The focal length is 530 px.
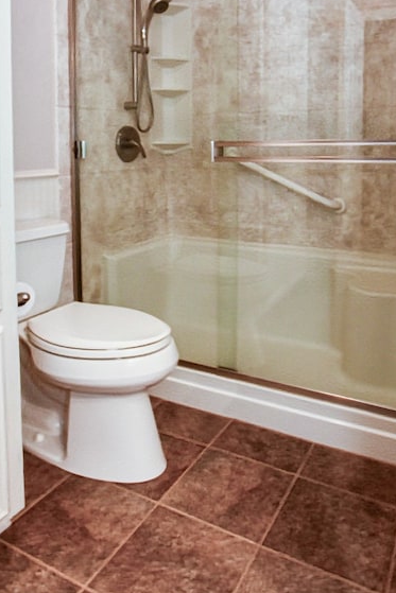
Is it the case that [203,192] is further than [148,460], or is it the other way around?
[203,192]

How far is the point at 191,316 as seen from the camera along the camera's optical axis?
88.0 inches

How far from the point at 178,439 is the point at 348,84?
1489 mm

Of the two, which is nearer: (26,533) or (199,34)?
(26,533)

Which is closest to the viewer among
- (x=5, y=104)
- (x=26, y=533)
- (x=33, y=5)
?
(x=5, y=104)

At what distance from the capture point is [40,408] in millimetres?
1911

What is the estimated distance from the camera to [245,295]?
2136mm

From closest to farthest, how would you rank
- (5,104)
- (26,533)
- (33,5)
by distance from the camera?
(5,104), (26,533), (33,5)

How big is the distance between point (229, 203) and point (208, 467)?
0.96m

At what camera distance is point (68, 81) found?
6.77 ft

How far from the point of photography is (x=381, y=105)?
1946 mm

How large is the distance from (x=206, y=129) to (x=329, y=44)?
2.02 feet

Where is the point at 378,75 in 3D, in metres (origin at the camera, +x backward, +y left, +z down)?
(-1.98, -0.72, -0.87)

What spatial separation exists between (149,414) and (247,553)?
1.59 feet

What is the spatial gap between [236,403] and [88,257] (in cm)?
87

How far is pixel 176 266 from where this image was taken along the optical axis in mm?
2251

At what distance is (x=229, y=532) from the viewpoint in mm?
1514

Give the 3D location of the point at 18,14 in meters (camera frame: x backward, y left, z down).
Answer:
(-1.79, 0.66, -1.04)

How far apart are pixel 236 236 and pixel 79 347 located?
839mm

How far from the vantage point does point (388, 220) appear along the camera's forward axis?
195 cm

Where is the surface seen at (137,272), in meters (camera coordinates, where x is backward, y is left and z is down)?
(-2.30, 0.26, -0.12)

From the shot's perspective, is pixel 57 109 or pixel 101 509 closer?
pixel 101 509

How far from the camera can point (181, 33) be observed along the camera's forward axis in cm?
202
